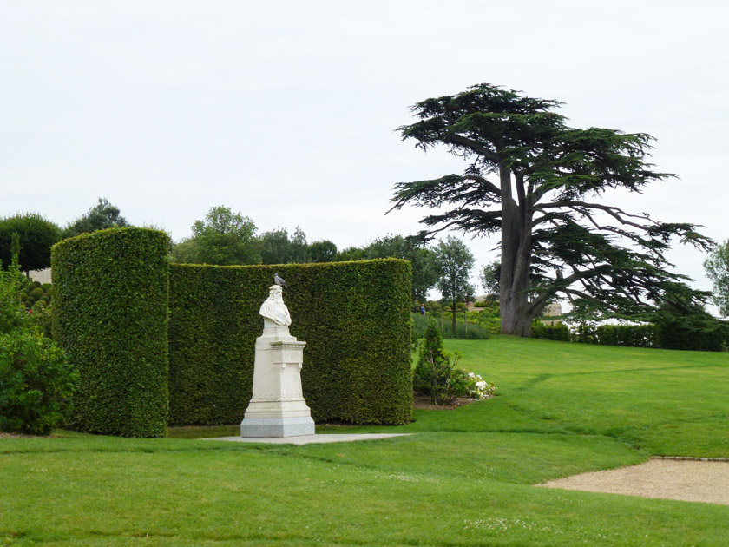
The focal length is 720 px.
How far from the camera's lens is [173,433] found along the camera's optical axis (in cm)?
1581

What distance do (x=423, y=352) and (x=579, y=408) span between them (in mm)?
4442

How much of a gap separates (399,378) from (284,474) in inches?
303

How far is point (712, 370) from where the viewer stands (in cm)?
2488

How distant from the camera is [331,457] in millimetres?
11781

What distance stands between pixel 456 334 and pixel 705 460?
22.6m

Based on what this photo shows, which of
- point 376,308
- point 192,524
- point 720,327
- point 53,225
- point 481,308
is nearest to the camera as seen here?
point 192,524

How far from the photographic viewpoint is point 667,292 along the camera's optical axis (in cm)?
3641

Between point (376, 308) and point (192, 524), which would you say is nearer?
point (192, 524)

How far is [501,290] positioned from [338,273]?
77.5ft

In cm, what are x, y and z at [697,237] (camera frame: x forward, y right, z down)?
(3559, 1635, -177)

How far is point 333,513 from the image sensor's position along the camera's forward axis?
7570mm

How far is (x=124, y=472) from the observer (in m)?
8.92

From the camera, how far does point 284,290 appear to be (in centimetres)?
1777

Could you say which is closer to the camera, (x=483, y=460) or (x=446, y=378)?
(x=483, y=460)

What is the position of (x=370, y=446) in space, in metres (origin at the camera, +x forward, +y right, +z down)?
(13.18, 0.10, 3.15)

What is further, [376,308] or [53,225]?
[53,225]

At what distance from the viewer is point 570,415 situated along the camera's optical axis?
16.9 m

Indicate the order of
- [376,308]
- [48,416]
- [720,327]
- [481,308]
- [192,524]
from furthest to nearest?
[481,308], [720,327], [376,308], [48,416], [192,524]

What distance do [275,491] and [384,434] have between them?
6.96 meters

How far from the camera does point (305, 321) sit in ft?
58.4

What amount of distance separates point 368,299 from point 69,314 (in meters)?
6.73

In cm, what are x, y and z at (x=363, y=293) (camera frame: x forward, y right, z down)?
(1747, -3, 47)
